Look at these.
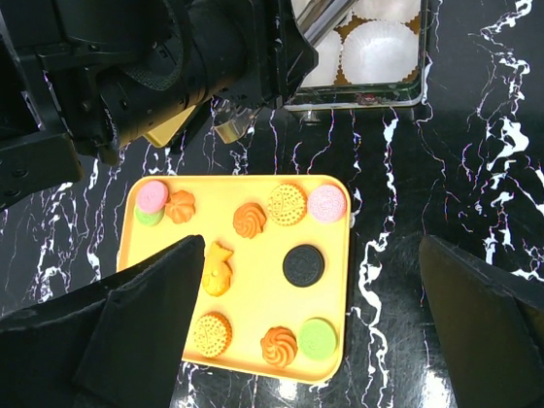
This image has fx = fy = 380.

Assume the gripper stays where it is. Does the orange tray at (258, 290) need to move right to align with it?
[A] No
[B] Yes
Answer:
[B] Yes
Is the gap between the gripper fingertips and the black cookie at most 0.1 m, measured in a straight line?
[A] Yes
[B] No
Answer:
[B] No
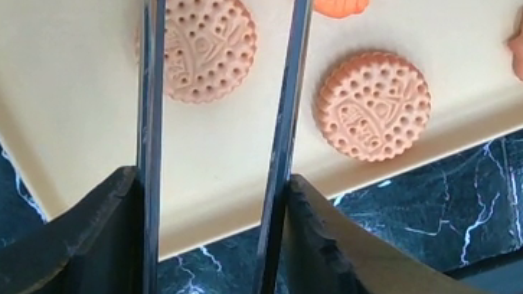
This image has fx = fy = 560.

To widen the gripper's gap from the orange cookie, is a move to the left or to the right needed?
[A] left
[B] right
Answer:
[A] left
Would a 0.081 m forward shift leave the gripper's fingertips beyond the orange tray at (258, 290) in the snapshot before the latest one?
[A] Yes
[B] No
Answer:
[B] No
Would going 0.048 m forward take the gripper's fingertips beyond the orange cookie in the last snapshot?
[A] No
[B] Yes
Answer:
[A] No
